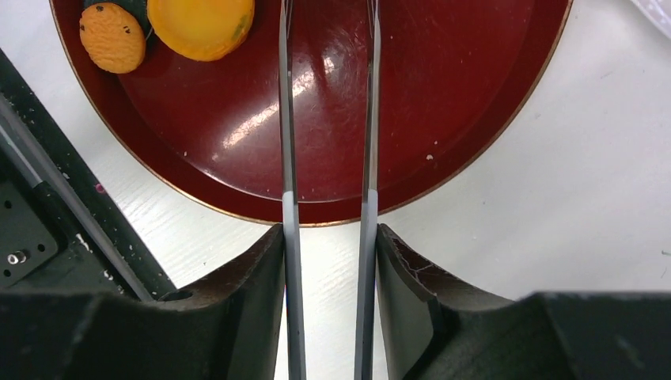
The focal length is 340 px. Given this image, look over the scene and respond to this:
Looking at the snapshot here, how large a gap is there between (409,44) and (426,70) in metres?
0.02

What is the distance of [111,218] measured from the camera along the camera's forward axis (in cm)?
27.3

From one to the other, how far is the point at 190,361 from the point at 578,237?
9.80 inches

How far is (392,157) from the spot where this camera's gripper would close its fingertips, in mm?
93

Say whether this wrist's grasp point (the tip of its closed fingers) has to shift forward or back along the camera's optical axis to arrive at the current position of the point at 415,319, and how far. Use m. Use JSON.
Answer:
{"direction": "back", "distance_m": 0.084}

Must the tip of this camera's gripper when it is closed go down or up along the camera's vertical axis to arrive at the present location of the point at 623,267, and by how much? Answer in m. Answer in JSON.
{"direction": "down", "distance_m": 0.033}

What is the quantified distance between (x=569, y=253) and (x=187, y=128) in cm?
27.1

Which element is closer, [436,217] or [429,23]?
[429,23]

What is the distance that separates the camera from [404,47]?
0.691 feet

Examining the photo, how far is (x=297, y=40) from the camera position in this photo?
8.55 inches

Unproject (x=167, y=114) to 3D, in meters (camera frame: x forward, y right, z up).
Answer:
(0.236, -0.116, 0.053)

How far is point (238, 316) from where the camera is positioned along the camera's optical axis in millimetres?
65

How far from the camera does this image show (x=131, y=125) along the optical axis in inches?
9.07

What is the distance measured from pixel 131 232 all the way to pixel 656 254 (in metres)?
0.37

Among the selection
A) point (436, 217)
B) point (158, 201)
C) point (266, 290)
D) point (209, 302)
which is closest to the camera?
point (209, 302)

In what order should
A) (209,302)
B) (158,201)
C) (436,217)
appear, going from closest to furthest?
(209,302) → (436,217) → (158,201)

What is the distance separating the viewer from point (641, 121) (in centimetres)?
20.5

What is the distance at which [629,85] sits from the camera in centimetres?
20.2

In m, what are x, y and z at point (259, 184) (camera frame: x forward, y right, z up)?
(0.238, -0.052, 0.005)

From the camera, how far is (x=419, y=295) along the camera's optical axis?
0.234 feet

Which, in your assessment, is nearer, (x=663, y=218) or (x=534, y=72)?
(x=534, y=72)

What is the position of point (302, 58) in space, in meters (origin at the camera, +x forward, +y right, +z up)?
(0.219, -0.020, 0.085)

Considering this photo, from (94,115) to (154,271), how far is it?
0.13m

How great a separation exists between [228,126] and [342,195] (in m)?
0.09

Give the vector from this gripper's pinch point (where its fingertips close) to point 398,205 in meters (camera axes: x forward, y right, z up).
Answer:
(0.062, 0.041, 0.008)

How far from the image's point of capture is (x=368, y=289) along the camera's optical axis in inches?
5.27
